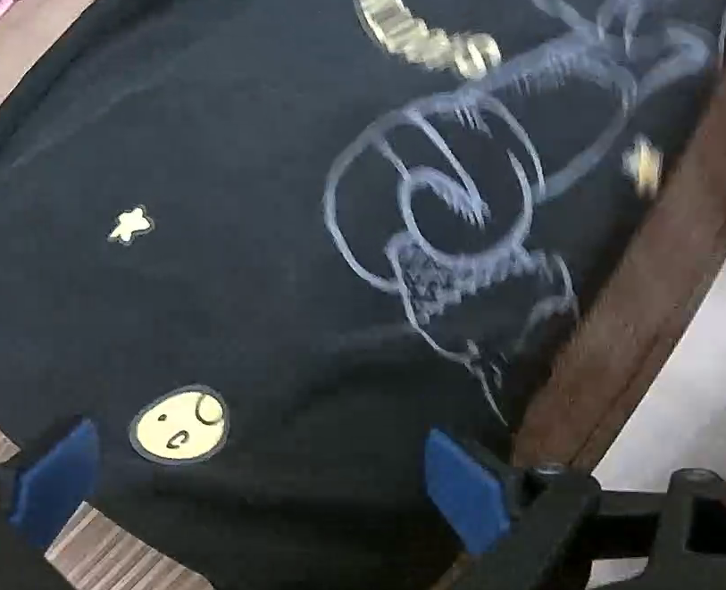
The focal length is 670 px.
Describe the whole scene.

A dark piece of fabric, possibly a garment, lies spread out with pale yellow star shapes, a round yellow face and a bluish-white line drawing on it. A brown band runs along its right side, with a white area beyond it. Two blue-tipped gripper jaws reach in from the bottom of the view.

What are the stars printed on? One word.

Fabric

How far away from the viewer does the small gold star at <129, 223> sit? (Unit: mm) Number only.

256

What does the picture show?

A gripper with blue tips is held over dark fabric decorated with yellow shapes and a bluish-white line drawing.

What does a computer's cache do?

It keeps frequently used data close at hand so it can be accessed faster.

